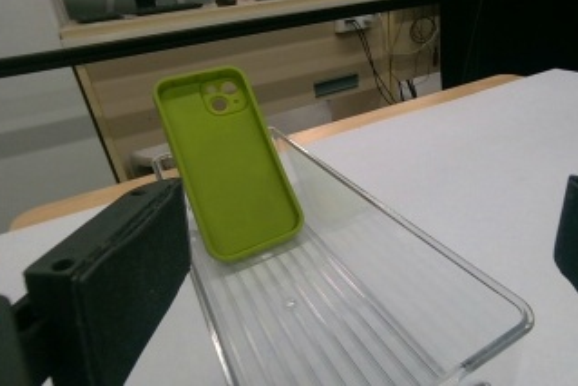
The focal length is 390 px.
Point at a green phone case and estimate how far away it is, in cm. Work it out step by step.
Position in the image: (249, 218)
Edges: (195, 73), (261, 250)
Size in pixels = sqrt((261 - 195)**2 + (250 - 73)**2) = 189 px
Physical size ~ 15.4 cm
Distance = focal length * physical size / size in pixels = 390 * 15.4 / 189 = 31.8 cm
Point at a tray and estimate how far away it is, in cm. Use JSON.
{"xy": [357, 307], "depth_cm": 24.0}
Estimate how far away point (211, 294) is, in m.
0.26
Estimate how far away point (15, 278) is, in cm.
30.1
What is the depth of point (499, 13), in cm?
138.1
